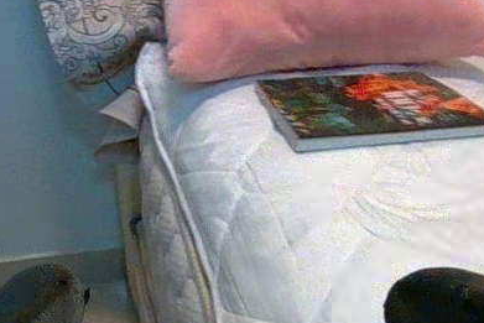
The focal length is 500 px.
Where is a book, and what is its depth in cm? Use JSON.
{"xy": [373, 107], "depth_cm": 50.4}
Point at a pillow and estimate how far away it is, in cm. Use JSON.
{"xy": [312, 1], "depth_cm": 54.6}
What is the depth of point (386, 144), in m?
0.466
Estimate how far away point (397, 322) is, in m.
0.102
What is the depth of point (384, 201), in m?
0.391
